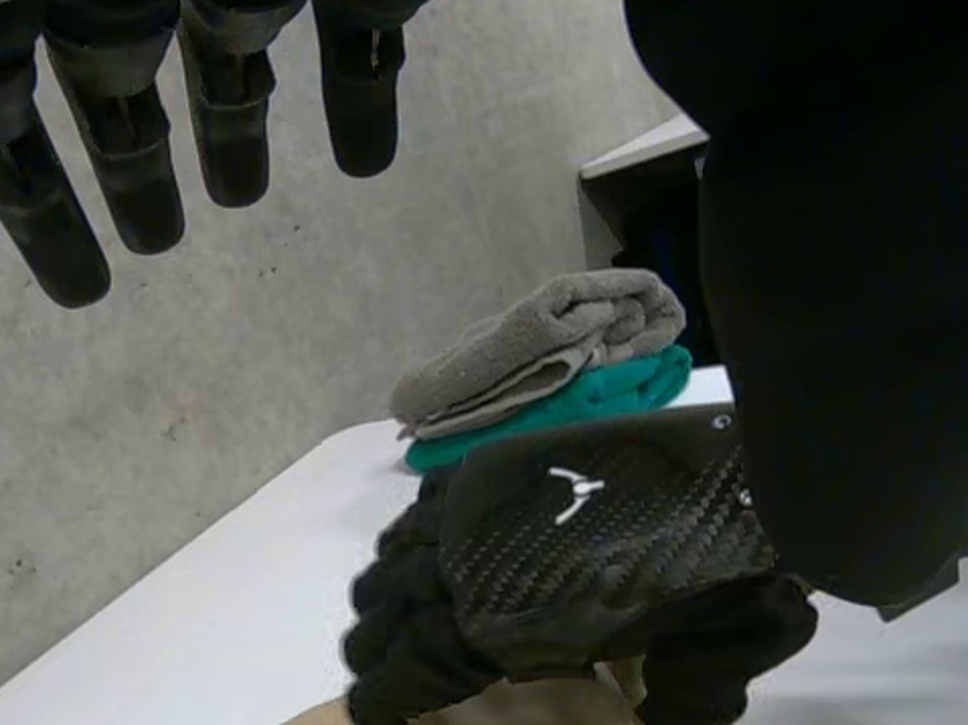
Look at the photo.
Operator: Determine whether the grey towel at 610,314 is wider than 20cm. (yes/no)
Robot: no
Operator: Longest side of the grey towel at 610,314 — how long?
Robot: 25cm
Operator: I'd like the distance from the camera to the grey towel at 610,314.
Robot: 61cm
